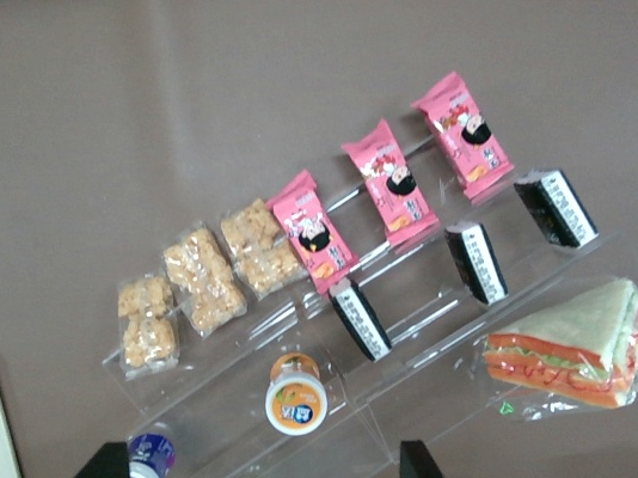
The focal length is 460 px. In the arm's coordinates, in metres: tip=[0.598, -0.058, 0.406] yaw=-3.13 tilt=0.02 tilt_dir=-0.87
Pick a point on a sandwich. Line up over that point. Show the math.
Sandwich: pixel (581, 349)
Spot straight below the gripper: (296, 293)
Offset right in the image ≈ 0.211 m
Offset up in the image ≈ -0.016 m
Image right, in the arm's axes = (cos(yaw), sin(yaw)) = (cos(-3.13), sin(-3.13)) = (-1.000, -0.012)
Image up, in the arm's axes = (-sin(yaw), cos(yaw)) = (0.012, -1.000)
Move = offset right * image right + offset up * image up = 0.211 * (-1.000, -0.012) + (-0.016) * (0.012, -1.000) = (-0.211, 0.013) m
Goal = tip + move = (0.598, -0.058) + (-0.211, 0.013) = (0.387, -0.045) m
Distance to move = sqrt((-0.211)^2 + 0.013^2) = 0.211 m
Already lined up (within 0.02 m)? 0.211 >= 0.02, so no
